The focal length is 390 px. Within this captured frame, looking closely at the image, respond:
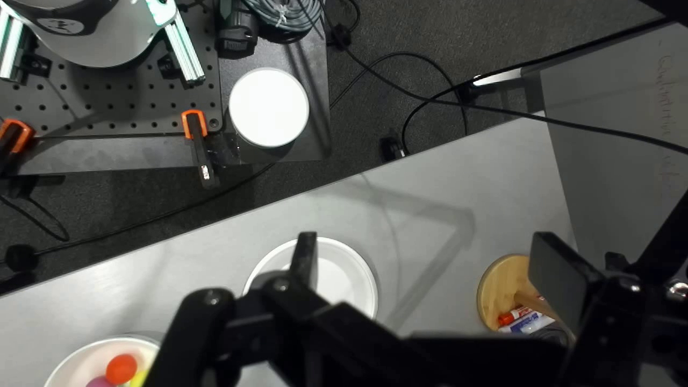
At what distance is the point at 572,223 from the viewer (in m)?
0.829

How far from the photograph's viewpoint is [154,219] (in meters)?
1.293

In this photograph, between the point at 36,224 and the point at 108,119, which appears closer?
the point at 108,119

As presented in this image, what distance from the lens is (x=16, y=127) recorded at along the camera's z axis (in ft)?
1.573

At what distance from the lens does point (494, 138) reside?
29.26 inches

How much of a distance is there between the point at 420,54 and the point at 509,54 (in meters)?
0.414

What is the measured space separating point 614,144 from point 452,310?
68.3 cm

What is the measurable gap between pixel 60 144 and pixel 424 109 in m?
1.283

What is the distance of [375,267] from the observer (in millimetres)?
688

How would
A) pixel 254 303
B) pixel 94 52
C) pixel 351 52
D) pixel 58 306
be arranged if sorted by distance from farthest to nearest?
pixel 351 52 → pixel 58 306 → pixel 94 52 → pixel 254 303

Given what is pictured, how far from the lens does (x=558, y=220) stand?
787 millimetres

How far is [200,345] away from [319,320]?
2.8cm

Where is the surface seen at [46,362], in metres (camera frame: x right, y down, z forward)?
(-0.431, 0.242, 0.569)

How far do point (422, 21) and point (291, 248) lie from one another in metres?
1.255

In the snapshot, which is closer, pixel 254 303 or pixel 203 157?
pixel 254 303

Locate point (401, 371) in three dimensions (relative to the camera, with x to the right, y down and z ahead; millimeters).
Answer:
(11, 34, 75)

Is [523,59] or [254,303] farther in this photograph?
[523,59]

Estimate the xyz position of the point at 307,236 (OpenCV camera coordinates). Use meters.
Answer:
(-0.015, 0.016, 0.150)

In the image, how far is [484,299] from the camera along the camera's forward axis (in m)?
0.738

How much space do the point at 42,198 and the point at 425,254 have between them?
118.2 cm

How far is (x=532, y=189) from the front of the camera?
2.522 ft

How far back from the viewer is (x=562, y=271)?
0.440 ft

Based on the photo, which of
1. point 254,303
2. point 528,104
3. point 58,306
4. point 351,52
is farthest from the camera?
point 528,104
